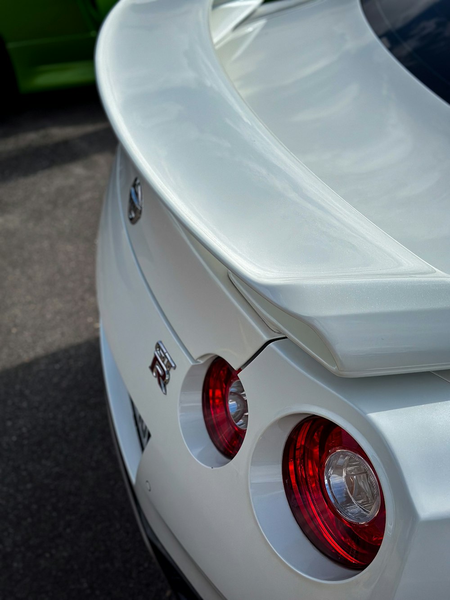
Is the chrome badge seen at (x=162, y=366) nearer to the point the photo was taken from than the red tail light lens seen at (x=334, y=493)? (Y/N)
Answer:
N
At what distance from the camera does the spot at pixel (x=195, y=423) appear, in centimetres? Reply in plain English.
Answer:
The spot at pixel (x=195, y=423) is at a depth of 113.0 centimetres.
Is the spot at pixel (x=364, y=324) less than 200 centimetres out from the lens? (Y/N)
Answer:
Y
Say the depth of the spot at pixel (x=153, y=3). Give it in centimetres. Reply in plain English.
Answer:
The spot at pixel (x=153, y=3) has a depth from the camera of 144.0 centimetres.
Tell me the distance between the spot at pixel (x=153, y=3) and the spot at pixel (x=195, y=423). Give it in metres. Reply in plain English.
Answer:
The straight-line distance between the spot at pixel (x=153, y=3) and the spot at pixel (x=195, y=423) is 0.707 metres.
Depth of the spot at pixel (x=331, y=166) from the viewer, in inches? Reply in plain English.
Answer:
Relative to the camera, the spot at pixel (x=331, y=166) sits at a depth of 47.4 inches.
